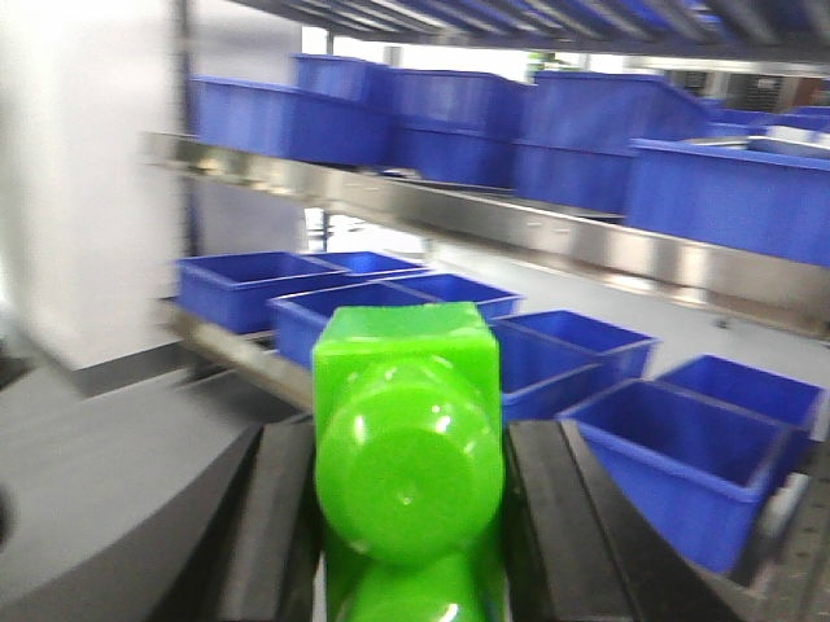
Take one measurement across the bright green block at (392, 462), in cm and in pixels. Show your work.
Physical size ≈ 2.8 cm
Opposite edges: (315, 464), (503, 461)
Apparent size = √((503 − 315)² + (464 − 461)²) = 188 px
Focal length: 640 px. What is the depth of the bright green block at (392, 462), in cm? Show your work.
Distance from the camera = focal length × physical size ÷ apparent size = 640 × 2.8 ÷ 188 = 9.5 cm
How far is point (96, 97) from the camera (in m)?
1.910
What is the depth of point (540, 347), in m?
1.743
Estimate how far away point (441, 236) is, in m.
1.269
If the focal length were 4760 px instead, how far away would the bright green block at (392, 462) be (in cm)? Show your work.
Distance from the camera = focal length × physical size ÷ apparent size = 4760 × 2.8 ÷ 188 = 70.9 cm
